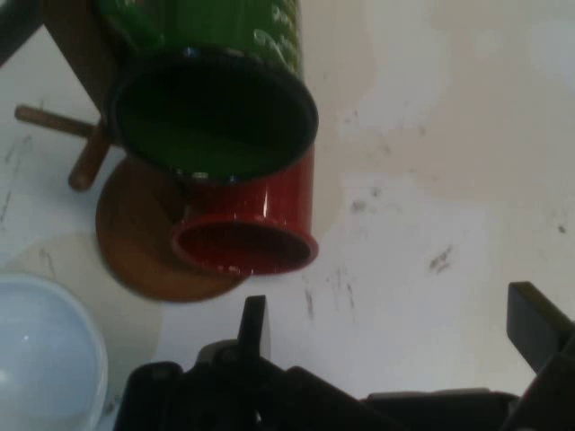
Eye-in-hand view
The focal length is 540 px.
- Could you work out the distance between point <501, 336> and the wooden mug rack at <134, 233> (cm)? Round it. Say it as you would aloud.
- Thirty centimetres.
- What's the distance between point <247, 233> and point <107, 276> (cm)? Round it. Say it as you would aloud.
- Twelve centimetres.
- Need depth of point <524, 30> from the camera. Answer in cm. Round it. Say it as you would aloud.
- Fifty-six centimetres.
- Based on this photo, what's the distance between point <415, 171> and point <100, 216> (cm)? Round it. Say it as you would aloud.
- Twenty-seven centimetres.
